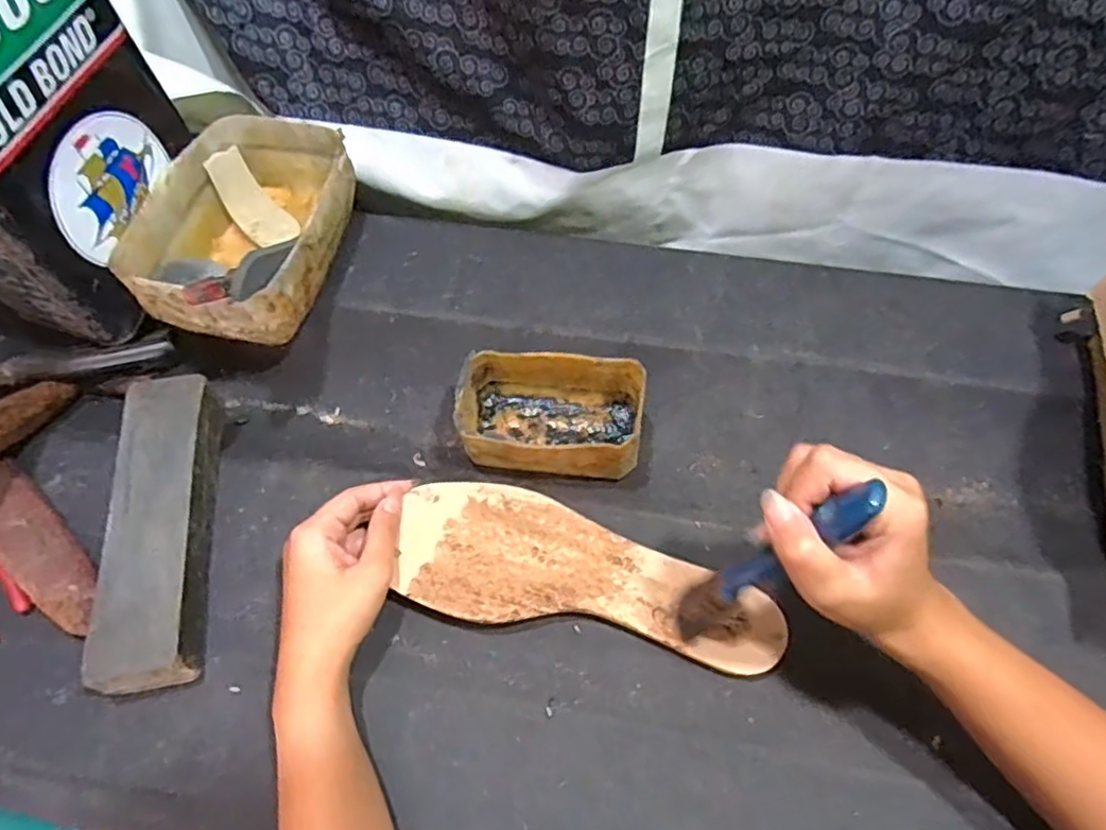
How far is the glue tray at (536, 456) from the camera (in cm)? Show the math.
Opposite edges: (454, 405), (642, 421)
True size ≈ 13.4 cm
Size in pixels = √((642 − 454)² + (421 − 405)²) = 189 px
Focal length ≈ 660 px
Depth = focal length × true size ÷ size in pixels = 660 × 13.4 ÷ 189 = 46.8 cm
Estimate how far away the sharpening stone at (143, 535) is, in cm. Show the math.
Opposite edges: (177, 374), (139, 693)
True size ≈ 20.0 cm
Size in pixels = √((177 − 139)² + (693 − 374)²) = 321 px
Depth = focal length × true size ÷ size in pixels = 660 × 20.0 ÷ 321 = 41.1 cm
